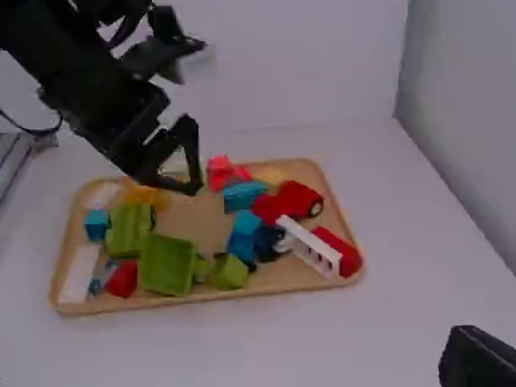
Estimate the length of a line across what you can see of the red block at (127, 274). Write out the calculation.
Physical size: about 4.4 cm
Edge pixels: (115, 295), (135, 262)
Size in pixels = sqrt((135 - 115)^2 + (295 - 262)^2) = 39 px
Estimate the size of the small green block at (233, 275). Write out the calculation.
Physical size: about 4.2 cm
Edge pixels: (214, 266), (247, 282)
Size in pixels = sqrt((247 - 214)^2 + (282 - 266)^2) = 37 px
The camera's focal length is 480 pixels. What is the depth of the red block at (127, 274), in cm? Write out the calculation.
Distance from the camera = focal length * physical size / size in pixels = 480 * 4.4 / 39 = 54.2 cm
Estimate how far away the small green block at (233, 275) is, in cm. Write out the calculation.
Distance from the camera = focal length * physical size / size in pixels = 480 * 4.2 / 37 = 54.5 cm
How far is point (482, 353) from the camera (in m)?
0.081
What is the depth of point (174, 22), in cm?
41.1
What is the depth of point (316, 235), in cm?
57.4
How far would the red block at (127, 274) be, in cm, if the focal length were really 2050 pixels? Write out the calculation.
Distance from the camera = focal length * physical size / size in pixels = 2050 * 4.4 / 39 = 231.3 cm
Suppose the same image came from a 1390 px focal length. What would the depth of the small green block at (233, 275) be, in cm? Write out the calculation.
Distance from the camera = focal length * physical size / size in pixels = 1390 * 4.2 / 37 = 157.8 cm
